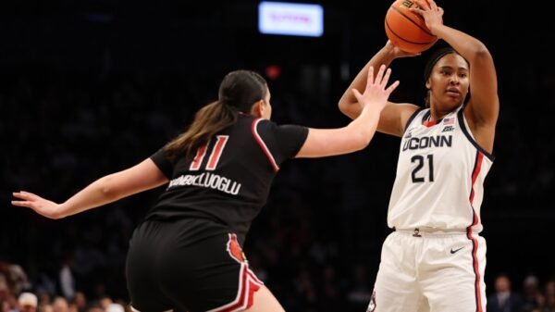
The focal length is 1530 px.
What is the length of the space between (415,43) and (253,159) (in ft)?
9.82

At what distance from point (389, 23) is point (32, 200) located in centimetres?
303

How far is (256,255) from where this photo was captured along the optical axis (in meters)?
28.0

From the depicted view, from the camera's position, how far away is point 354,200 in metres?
33.8

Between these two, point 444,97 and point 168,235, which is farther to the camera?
point 444,97

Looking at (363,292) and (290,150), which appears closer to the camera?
(290,150)

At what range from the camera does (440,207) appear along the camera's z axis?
9.01m

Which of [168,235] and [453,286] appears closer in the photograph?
[168,235]

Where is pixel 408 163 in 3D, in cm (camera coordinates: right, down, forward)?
(80, 5, 938)

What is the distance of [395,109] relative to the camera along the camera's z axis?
402 inches

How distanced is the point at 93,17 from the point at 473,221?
20529 millimetres

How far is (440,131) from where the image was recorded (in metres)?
9.34

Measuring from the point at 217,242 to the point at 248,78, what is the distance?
944mm

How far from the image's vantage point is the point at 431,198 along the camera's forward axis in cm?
908

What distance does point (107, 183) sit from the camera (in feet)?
24.8

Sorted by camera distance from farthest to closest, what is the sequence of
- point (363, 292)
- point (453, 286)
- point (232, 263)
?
point (363, 292) > point (453, 286) > point (232, 263)

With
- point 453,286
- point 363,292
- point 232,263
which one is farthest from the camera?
point 363,292

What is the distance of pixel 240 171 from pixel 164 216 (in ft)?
1.34

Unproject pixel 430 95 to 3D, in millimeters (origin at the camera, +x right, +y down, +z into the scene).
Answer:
(970, -381, 9727)

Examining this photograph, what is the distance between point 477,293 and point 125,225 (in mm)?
18864

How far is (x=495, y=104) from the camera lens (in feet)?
29.9

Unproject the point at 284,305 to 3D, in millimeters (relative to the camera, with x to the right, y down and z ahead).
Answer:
(120, 2595, 26575)

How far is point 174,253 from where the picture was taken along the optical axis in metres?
6.87
